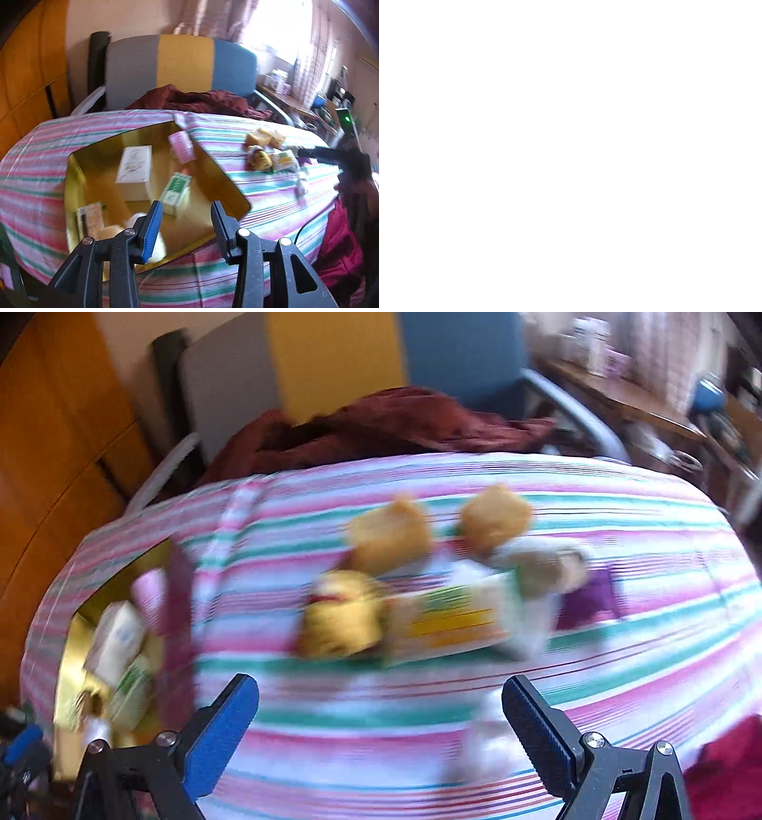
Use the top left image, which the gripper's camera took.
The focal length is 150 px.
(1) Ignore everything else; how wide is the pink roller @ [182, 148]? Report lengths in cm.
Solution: Close to 4.2 centimetres.
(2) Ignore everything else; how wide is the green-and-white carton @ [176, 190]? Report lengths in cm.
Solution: Close to 3.4 centimetres.
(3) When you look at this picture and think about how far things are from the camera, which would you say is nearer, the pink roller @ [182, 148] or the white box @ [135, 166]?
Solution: The white box, by the look of it.
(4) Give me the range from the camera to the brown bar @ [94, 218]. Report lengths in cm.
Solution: 19.2 centimetres from the camera.
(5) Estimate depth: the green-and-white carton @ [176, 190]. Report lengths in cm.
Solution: It's 23.2 centimetres away.
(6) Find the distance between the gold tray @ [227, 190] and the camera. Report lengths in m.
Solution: I'd say 0.246 metres.
